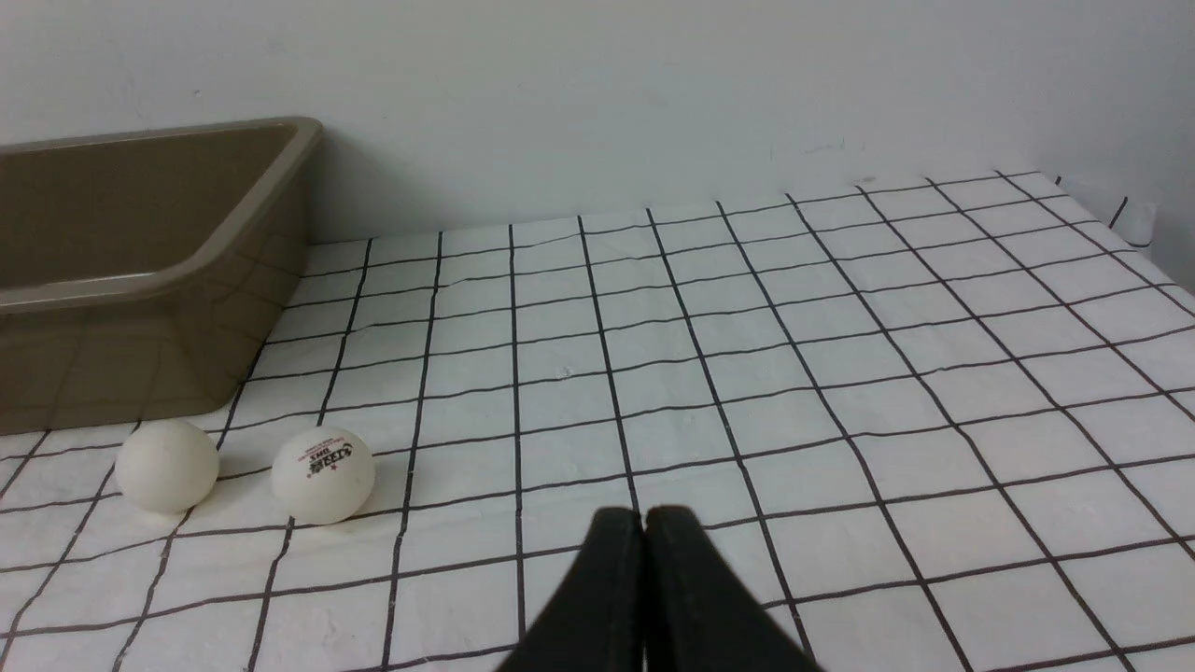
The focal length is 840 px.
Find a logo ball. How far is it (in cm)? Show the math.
Position in the image: (323, 475)
Edges: (271, 476), (375, 476)
Size in pixels = 375 - 271 = 104 px
Real size ≈ 4.1 cm
Depth = focal length × real size / size in pixels = 840 × 4.1 / 104 = 33.1 cm
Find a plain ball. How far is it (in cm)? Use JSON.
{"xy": [168, 465], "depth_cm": 36.2}
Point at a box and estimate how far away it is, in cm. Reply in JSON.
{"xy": [140, 336], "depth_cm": 39.7}
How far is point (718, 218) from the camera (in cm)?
57.7
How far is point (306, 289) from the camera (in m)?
0.546
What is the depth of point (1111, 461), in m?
0.350
